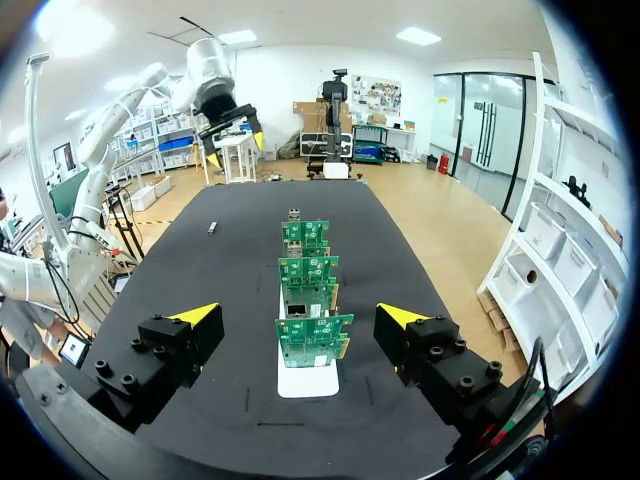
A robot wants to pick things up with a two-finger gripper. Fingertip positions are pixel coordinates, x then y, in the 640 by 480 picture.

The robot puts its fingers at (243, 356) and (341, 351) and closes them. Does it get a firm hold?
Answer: No

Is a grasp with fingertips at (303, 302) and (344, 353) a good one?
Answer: Yes

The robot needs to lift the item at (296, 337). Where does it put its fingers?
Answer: [[270, 327], [357, 326]]

